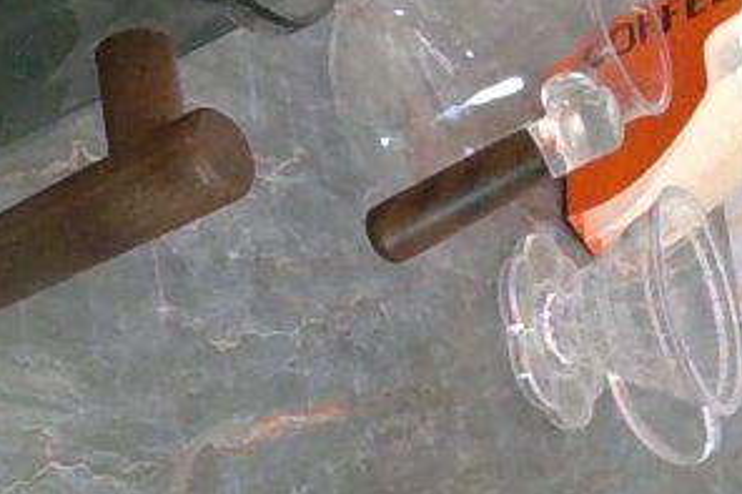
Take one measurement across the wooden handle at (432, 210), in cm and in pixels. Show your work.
True span ≈ 6.4 cm
Opposite edges: (372, 244), (540, 150)
Span in pixels = sqrt((540 - 372)^2 + (244 - 150)^2) = 193 px
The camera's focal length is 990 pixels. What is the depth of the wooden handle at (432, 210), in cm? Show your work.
Distance from the camera = focal length * true span / span in pixels = 990 * 6.4 / 193 = 32.8 cm
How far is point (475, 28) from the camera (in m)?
0.49
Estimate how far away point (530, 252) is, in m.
0.49
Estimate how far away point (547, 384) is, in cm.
47.6
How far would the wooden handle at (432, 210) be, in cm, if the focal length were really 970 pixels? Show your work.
Distance from the camera = focal length * true span / span in pixels = 970 * 6.4 / 193 = 32.2 cm
